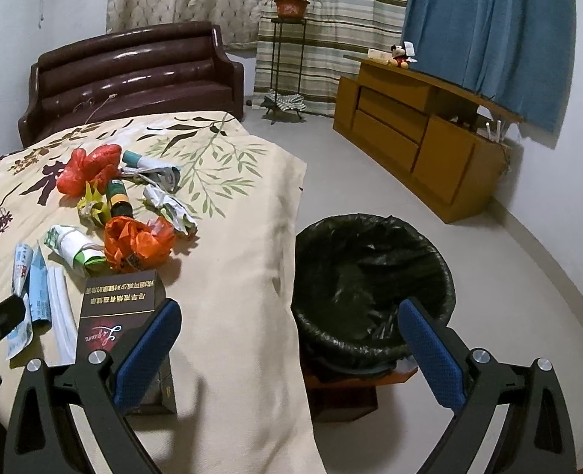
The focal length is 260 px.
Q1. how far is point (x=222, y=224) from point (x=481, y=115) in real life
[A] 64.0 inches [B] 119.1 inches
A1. [A]

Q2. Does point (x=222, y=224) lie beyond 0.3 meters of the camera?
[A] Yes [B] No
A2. [B]

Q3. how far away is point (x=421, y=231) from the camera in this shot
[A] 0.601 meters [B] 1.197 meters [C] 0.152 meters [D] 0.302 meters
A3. [B]

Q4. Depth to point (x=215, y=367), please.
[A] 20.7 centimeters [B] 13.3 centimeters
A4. [B]

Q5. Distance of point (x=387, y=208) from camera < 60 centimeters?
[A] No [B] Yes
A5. [A]

